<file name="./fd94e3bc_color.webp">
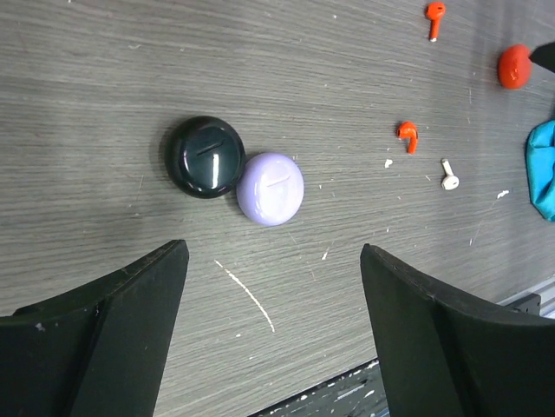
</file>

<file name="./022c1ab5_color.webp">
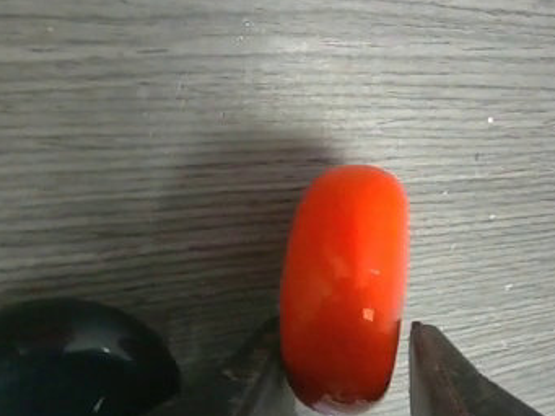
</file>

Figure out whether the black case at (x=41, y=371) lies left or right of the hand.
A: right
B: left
B
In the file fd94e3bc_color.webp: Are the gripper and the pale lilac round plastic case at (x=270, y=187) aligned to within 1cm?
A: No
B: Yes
A
